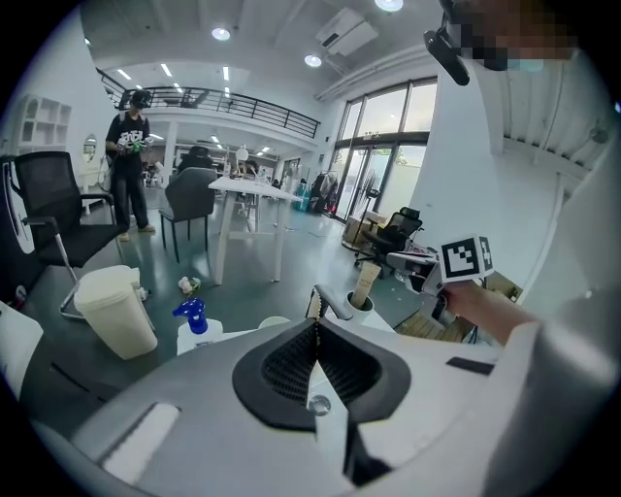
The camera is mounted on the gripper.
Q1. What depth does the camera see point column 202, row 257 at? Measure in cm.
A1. 119.8 centimetres

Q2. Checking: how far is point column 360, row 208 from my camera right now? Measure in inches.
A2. 145.3 inches

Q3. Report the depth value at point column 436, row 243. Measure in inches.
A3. 76.6 inches

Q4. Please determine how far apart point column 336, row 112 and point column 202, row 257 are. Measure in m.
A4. 5.859 metres

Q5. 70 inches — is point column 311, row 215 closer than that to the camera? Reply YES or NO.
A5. NO

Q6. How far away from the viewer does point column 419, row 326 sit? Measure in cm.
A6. 118.5 centimetres

